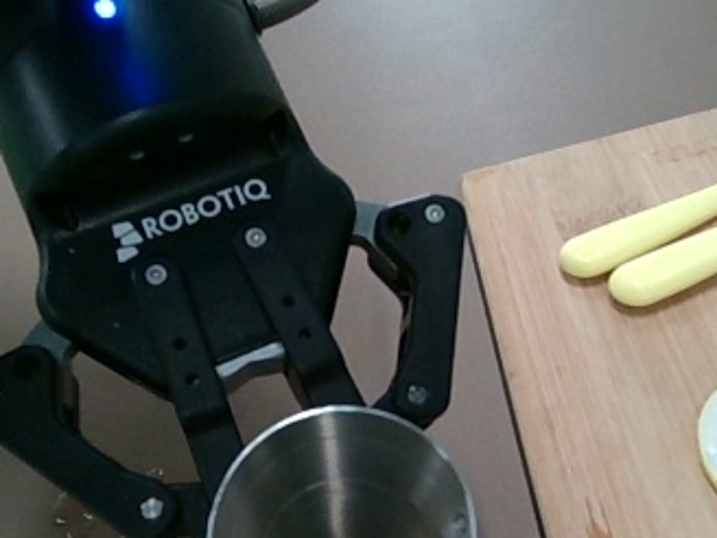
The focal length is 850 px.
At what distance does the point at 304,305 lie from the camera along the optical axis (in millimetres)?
200

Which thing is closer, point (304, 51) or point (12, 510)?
point (12, 510)

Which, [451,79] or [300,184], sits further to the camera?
[451,79]

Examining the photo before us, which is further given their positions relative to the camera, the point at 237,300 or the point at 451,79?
the point at 451,79

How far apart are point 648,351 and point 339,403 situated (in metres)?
0.150

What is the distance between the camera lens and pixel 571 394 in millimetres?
292

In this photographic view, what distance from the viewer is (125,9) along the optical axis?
0.202 m

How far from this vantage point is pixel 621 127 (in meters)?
0.423

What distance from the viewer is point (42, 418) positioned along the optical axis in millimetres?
190

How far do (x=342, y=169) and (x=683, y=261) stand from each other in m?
0.204

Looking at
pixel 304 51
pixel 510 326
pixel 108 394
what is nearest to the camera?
pixel 510 326

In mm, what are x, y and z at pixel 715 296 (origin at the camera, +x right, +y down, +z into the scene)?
(132, 10, 307)

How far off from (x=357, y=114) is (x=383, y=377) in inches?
7.92

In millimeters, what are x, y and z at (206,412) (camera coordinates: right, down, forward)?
(-34, 32, 189)

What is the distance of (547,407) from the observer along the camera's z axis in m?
0.291

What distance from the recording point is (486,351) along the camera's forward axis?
34.2 cm

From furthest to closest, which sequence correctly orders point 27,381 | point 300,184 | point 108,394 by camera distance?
1. point 108,394
2. point 300,184
3. point 27,381

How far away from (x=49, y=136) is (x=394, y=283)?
91mm

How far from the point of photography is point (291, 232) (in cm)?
21.1

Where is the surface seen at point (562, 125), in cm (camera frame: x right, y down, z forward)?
(10.4, -7.2, 43.8)

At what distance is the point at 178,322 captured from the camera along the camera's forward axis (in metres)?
0.197

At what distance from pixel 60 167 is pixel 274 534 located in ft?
0.313

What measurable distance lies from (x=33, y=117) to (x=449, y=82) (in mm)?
330
